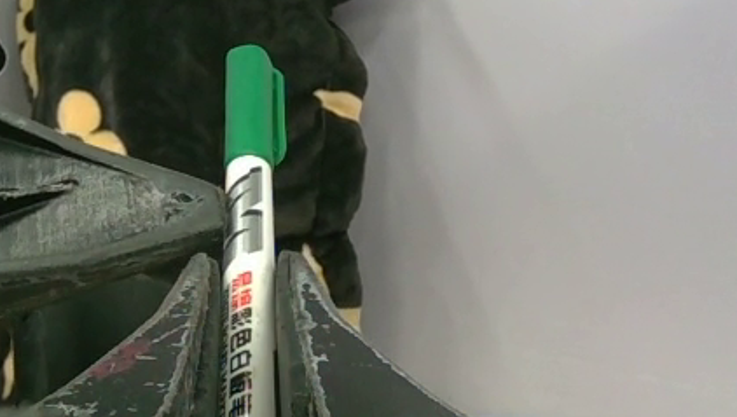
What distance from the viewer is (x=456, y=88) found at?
2.473 feet

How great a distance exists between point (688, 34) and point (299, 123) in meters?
0.340

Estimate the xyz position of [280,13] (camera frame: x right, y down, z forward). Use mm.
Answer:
(-78, -172, 649)

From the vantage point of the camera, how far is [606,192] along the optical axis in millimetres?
730

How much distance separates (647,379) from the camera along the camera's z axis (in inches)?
30.18

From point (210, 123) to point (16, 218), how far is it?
1.572 ft

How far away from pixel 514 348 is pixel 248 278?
0.712 meters

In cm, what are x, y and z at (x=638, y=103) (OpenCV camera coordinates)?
(23.6, -9.4, 69.9)

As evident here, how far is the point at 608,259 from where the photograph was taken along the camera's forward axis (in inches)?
29.40

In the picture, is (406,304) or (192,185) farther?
(406,304)

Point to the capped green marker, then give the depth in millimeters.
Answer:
[252, 112], 161 millimeters

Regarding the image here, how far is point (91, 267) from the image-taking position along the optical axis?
14.9 cm

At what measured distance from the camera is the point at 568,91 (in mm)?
717

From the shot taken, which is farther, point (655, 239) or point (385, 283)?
point (385, 283)

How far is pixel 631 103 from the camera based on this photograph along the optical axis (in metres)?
0.701

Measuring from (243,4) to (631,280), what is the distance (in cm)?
44.0

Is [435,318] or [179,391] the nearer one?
[179,391]

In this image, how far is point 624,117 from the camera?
27.79 inches
